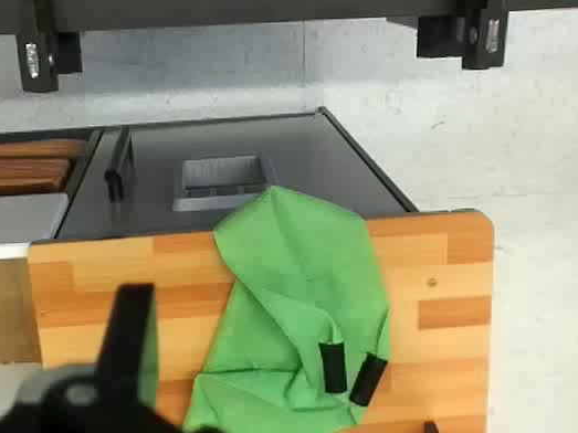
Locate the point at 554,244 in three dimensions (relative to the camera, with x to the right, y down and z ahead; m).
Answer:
(0.427, 0.046, 1.338)

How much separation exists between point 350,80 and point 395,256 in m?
0.581

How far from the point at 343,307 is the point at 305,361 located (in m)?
0.055

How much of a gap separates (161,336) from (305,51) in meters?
0.626

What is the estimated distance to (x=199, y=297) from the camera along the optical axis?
67.9 cm

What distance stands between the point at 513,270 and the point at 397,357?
693mm

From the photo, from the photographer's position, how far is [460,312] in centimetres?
70.6

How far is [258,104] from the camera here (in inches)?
47.84

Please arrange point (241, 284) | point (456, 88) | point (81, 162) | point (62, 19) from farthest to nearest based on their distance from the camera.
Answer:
1. point (456, 88)
2. point (81, 162)
3. point (241, 284)
4. point (62, 19)

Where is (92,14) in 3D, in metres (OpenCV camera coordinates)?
(-0.124, -0.127, 0.506)

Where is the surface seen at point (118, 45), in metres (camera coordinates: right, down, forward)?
(-0.248, -0.249, 1.171)

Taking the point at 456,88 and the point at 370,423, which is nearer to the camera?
the point at 370,423

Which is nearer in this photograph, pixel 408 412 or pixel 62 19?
pixel 62 19

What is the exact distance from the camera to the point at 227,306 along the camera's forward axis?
682mm

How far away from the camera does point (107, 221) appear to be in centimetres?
72.1

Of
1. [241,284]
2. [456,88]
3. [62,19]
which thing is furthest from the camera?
[456,88]

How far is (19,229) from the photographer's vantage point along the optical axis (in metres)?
0.713

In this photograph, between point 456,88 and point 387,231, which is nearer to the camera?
point 387,231

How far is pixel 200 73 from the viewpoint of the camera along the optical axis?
119.3 centimetres

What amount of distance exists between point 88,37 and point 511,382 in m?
0.896

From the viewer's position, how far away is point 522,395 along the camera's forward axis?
141.7 cm

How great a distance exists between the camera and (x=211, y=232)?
0.664 meters

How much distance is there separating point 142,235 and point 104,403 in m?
0.567
